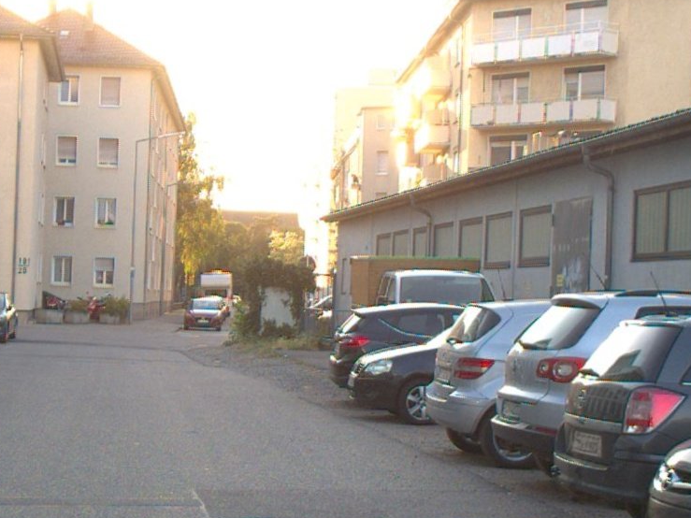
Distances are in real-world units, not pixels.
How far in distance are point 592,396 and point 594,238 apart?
593 inches

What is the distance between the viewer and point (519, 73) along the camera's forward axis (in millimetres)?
72476

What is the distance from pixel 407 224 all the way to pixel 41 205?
3728 centimetres

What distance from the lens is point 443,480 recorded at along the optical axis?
1299 cm

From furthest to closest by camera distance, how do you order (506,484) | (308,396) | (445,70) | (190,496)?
(445,70), (308,396), (506,484), (190,496)

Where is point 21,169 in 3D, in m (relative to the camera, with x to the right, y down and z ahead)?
(-14.00, -3.73, 64.55)

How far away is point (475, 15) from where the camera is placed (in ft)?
242

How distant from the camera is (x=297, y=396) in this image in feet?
76.7

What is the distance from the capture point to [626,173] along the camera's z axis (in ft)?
78.2

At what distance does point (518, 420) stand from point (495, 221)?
18.6 metres

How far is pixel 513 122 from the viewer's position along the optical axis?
7113 cm

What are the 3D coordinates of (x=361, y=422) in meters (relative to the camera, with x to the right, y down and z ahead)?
(0.19, 1.93, 18.85)

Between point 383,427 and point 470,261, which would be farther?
point 470,261

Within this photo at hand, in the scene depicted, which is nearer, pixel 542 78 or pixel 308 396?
pixel 308 396

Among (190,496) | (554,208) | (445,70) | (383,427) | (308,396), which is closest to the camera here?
(190,496)

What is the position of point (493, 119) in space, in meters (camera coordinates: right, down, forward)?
(6.80, -6.20, 71.67)

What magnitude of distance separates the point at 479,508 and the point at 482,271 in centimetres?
1651

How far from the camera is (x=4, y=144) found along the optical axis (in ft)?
211

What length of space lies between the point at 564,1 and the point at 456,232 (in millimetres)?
39395

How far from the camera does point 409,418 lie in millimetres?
20151

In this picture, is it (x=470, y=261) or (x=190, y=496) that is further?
(x=470, y=261)

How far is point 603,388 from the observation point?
1002cm

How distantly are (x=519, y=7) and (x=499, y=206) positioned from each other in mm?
43374
